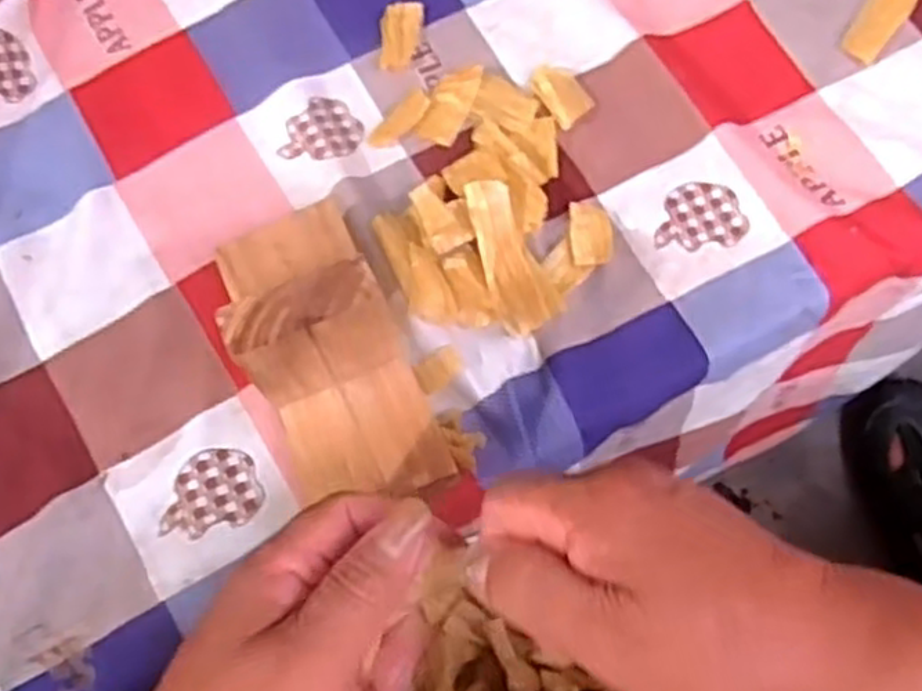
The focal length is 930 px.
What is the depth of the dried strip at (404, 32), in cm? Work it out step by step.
Edge pixels: (402, 1), (400, 71)
Actual size: about 4.1 cm
Size in the image = sqrt((402 - 400)^2 + (71 - 1)^2) = 70 px
Depth = focal length * actual size / size in the image = 930 * 4.1 / 70 = 54.5 cm
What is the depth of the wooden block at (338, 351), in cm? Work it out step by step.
Edge pixels: (264, 225), (394, 491)
Actual size: about 13.9 cm
Size in the image = sqrt((394 - 264)^2 + (491 - 225)^2) = 296 px
Depth = focal length * actual size / size in the image = 930 * 13.9 / 296 = 43.7 cm
